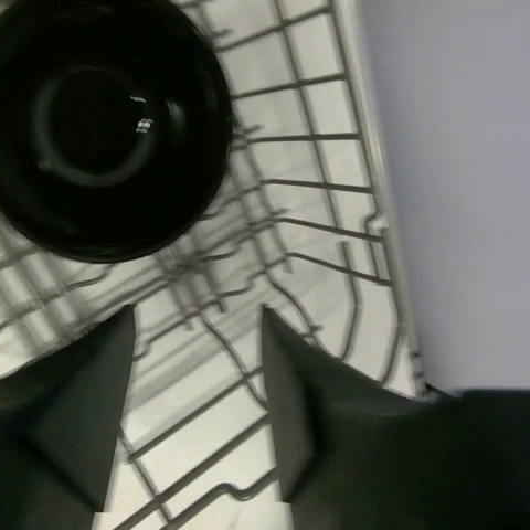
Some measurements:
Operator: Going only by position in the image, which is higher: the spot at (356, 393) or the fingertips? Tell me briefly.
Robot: In the image, the fingertips appear higher than the spot at (356, 393).
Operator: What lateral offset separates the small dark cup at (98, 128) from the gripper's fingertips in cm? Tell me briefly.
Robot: Probably 5.2 centimeters left.
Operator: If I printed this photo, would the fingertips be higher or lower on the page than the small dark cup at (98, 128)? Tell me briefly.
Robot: The fingertips are lower in the photo.
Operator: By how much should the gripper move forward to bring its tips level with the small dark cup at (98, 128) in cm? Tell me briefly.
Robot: That'd be 10.8 centimeters.
